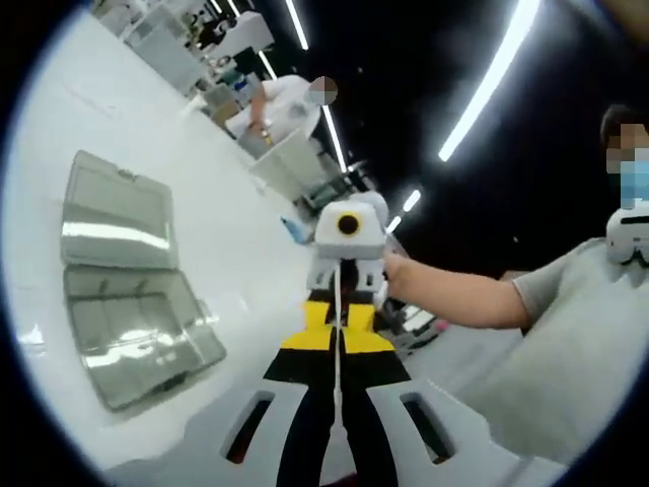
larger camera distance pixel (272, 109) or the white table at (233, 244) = pixel (272, 109)
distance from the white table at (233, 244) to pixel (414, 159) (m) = 3.88
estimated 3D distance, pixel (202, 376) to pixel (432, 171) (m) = 4.00
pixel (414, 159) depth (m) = 3.63
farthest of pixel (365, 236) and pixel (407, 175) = pixel (407, 175)
